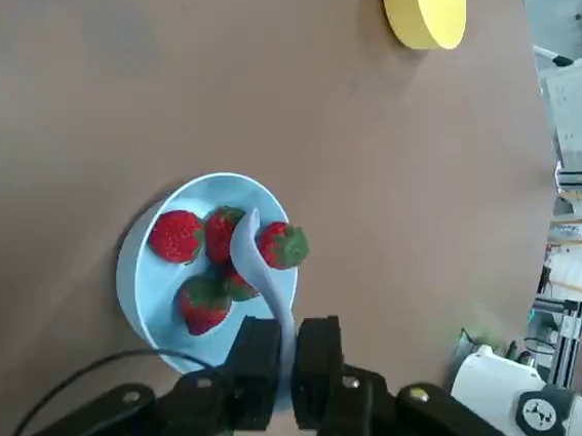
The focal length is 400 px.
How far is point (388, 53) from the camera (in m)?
0.43
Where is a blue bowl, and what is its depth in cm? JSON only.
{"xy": [149, 284], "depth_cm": 24.1}
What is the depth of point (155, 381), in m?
0.26
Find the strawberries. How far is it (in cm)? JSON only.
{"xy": [283, 246], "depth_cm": 25.7}
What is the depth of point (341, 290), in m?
0.39
